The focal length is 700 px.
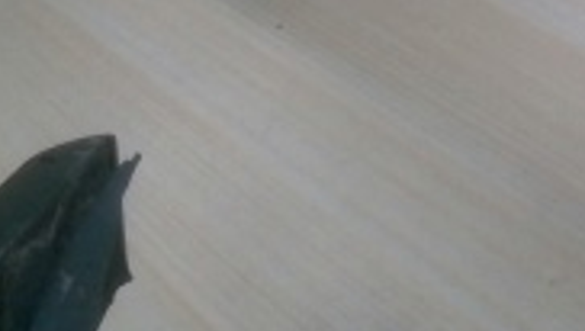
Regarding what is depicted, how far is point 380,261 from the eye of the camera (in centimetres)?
15.6

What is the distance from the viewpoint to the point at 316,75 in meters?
0.184

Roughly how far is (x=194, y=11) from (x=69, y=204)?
0.125 meters

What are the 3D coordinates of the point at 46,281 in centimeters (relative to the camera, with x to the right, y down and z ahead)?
(-2.6, 1.2, 7.6)

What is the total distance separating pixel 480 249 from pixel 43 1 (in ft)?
0.453

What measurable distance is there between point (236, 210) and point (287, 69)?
0.142ft

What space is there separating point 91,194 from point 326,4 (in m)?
0.124

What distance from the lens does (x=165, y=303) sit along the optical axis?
0.152 metres

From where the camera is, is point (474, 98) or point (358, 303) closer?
point (358, 303)

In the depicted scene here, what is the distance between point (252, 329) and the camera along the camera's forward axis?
149mm

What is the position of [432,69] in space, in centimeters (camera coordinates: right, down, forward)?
(3.7, -2.6, 18.3)

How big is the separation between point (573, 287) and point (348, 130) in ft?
0.206

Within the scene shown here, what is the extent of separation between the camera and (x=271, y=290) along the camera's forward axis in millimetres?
154

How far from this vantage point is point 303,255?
15.7 cm

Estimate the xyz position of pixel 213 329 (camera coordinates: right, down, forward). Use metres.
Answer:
(-0.016, 0.034, 0.149)

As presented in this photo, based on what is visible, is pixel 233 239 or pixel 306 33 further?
pixel 306 33

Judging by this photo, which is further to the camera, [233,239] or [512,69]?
[512,69]

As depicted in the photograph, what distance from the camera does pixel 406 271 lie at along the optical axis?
155 mm

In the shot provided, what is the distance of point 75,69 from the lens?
186 millimetres

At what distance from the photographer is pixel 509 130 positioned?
17.3cm
